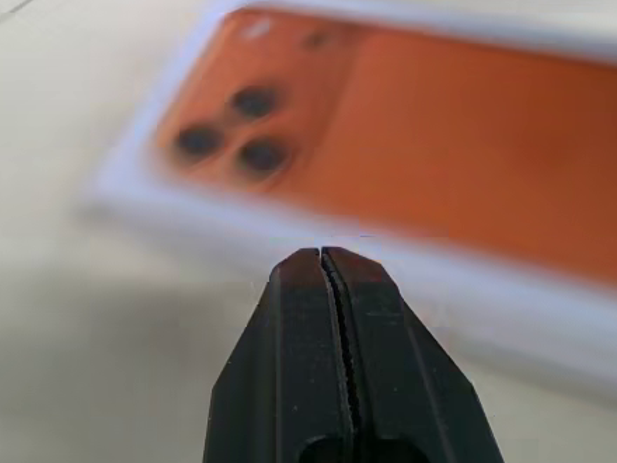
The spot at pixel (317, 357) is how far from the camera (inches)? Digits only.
2.6
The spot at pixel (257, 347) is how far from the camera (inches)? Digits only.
2.7
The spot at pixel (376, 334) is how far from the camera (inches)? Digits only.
2.7
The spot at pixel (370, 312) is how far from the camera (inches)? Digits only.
2.8
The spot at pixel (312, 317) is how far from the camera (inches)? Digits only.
2.8
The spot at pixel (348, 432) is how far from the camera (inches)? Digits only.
2.3
